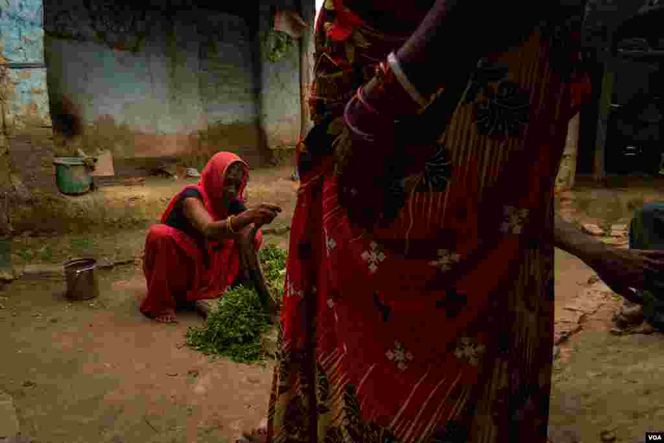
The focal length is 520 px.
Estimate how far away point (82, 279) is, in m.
4.238
